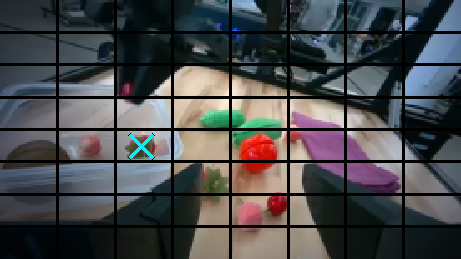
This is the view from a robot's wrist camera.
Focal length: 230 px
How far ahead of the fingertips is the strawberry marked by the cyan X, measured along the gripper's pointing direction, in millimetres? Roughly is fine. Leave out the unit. 161
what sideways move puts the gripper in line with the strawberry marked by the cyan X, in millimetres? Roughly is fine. 121 left
